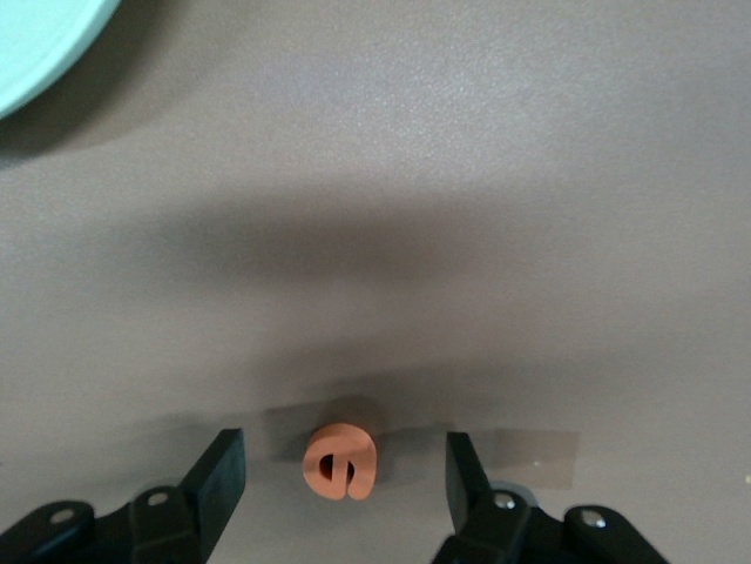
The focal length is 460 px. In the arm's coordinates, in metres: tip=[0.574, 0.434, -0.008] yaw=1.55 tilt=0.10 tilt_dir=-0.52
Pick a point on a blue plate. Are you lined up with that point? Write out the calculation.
Blue plate: at (45, 34)
Spot straight below the gripper: (348, 449)
Gap right in the image ≈ -0.076 m
Gap up in the image ≈ 0.133 m
Image right, in the arm's axes = (cos(yaw), sin(yaw)) = (cos(1.55), sin(1.55)) = (0.021, 1.000)
Image up, in the arm's axes = (-sin(yaw), cos(yaw)) = (-1.000, 0.021)
Move = gap right · image right + gap up · image up = -0.076 · (0.021, 1.000) + 0.133 · (-1.000, 0.021) = (-0.135, -0.073) m
Target = tip + move = (0.574, 0.434) + (-0.135, -0.073) = (0.439, 0.361) m
Distance to move = √((-0.135)² + (-0.073)²) = 0.153 m
Lined up (within 0.02 m)? 0.153 ≥ 0.02, so no
